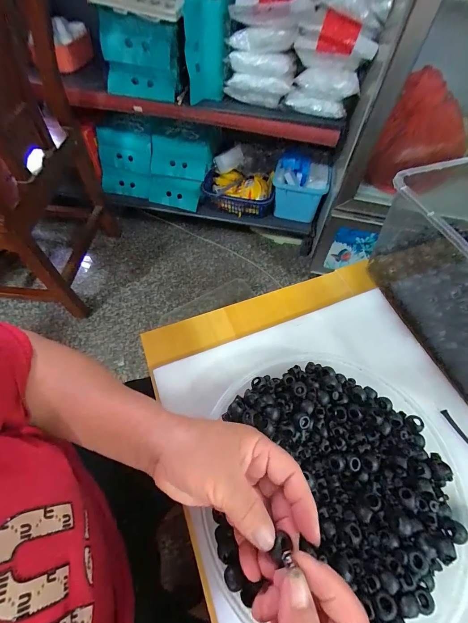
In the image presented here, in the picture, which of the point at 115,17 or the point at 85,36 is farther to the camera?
the point at 85,36

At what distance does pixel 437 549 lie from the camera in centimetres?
22.3

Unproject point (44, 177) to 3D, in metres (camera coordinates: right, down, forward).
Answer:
(-0.776, -0.552, 1.160)

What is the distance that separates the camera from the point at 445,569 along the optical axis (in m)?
0.23

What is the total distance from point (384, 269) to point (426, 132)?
0.77m

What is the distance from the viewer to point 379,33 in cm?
88.7

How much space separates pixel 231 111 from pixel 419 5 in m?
0.56

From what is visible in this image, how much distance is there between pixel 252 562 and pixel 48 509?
0.452 feet

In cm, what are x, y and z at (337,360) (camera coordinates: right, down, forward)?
(11.3, 5.4, 30.8)

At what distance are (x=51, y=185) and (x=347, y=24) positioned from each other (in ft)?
4.12

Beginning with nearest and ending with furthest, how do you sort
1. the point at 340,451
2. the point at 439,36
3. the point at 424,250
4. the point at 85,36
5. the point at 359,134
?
the point at 340,451 → the point at 424,250 → the point at 359,134 → the point at 439,36 → the point at 85,36

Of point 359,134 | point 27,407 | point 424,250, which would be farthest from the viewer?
point 359,134

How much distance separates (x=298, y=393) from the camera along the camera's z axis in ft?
0.93

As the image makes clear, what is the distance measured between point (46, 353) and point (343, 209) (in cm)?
90.8

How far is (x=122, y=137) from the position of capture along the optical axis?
1174 mm

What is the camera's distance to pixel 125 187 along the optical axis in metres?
1.23

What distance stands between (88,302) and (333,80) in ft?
3.85

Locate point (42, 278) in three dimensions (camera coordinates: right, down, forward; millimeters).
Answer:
(-663, -115, 979)

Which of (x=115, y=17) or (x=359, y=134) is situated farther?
(x=115, y=17)

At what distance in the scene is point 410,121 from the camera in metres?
0.86

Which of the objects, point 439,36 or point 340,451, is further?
point 439,36

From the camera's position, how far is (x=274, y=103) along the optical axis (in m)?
0.99

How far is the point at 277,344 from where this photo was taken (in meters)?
0.35
